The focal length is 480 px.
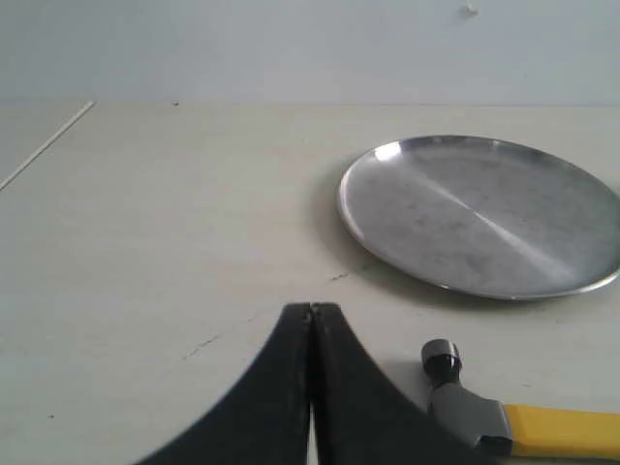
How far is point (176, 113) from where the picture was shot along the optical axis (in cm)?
66.4

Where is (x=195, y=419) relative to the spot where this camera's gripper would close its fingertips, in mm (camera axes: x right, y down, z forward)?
(-69, 92, 166)

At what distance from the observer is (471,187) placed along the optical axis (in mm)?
489

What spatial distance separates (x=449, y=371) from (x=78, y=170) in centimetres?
44.5

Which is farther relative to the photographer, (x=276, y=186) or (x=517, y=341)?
(x=276, y=186)

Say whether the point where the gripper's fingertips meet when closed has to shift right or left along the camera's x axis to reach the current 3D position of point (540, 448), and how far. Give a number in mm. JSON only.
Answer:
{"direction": "right", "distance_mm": 118}

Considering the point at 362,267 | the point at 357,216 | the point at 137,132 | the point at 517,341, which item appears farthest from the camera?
the point at 137,132

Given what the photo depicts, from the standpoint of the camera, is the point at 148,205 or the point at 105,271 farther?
the point at 148,205

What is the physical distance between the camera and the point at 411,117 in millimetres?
636

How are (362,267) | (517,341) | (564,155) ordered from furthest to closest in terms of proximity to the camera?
(564,155) > (362,267) > (517,341)

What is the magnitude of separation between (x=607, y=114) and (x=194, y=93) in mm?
559

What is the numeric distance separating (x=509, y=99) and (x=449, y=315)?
0.43 m

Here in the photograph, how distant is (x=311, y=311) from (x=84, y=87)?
689 millimetres

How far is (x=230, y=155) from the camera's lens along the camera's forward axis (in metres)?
0.56

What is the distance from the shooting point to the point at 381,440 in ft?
0.21

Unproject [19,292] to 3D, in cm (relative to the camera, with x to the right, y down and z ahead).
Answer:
(-22.7, 6.4, 37.9)

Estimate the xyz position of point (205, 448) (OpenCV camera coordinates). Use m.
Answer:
(-0.013, 0.030, 0.061)

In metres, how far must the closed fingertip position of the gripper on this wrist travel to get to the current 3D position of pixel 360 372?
0.04

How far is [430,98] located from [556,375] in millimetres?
449

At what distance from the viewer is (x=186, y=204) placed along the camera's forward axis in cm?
47.6

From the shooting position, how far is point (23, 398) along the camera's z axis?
30.0cm

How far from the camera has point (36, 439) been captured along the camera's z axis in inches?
10.96

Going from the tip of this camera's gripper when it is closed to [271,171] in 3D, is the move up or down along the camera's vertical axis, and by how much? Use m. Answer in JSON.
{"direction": "up", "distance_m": 0.075}

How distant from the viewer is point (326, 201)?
0.48m

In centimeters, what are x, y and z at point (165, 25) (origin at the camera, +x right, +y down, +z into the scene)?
(-18.7, -24.2, 62.7)

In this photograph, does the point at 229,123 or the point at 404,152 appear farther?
the point at 229,123

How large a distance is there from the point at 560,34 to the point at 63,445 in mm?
672
